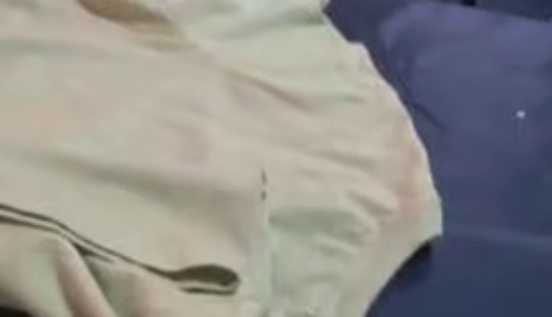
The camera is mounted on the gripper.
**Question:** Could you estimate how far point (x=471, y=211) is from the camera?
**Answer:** approximately 348 millimeters

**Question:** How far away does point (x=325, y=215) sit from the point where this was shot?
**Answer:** approximately 320 millimeters

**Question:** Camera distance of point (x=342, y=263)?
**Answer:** approximately 302 millimeters

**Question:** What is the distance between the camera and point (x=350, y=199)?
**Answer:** approximately 335 millimeters

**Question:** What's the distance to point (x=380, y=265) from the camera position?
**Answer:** approximately 303 millimeters

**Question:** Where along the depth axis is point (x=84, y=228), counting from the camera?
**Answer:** approximately 293 millimeters

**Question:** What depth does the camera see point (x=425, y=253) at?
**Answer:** approximately 321 millimeters

